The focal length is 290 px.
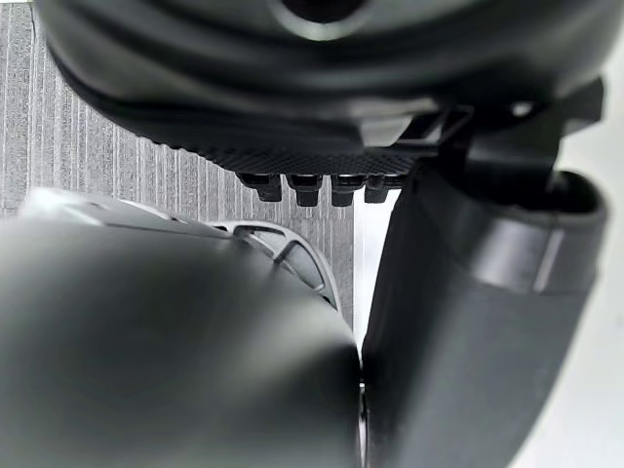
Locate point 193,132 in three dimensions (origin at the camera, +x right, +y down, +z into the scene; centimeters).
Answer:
(-2.6, -2.3, 5.7)

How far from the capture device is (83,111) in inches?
23.18

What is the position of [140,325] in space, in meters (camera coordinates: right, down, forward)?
(-0.040, 0.017, 0.064)

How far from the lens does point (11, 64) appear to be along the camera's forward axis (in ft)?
1.893

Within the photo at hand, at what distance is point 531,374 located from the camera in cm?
4.8

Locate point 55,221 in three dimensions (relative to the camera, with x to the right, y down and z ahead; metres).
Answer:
(-0.082, -0.008, 0.087)

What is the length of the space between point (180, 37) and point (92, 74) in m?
0.018

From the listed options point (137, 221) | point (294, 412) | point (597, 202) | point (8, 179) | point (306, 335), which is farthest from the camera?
point (8, 179)

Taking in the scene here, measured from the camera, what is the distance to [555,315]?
4.3 centimetres

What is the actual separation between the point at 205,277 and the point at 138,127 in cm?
4.6

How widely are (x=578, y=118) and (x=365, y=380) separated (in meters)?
0.072

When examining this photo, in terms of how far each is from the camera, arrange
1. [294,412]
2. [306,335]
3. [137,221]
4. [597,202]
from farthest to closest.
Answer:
[137,221] → [306,335] → [294,412] → [597,202]

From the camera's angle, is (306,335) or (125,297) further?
(306,335)

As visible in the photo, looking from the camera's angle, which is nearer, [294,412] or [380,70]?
[380,70]

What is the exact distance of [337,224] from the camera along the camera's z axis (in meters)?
0.636

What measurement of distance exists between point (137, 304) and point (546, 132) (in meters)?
0.086

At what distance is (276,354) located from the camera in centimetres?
7.5

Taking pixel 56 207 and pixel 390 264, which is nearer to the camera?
pixel 390 264

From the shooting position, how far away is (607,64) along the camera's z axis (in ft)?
0.476

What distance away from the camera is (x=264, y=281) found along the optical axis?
0.113m

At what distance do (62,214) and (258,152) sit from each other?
0.553 feet

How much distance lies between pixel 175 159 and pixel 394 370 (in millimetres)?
666

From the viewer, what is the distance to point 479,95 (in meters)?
0.043
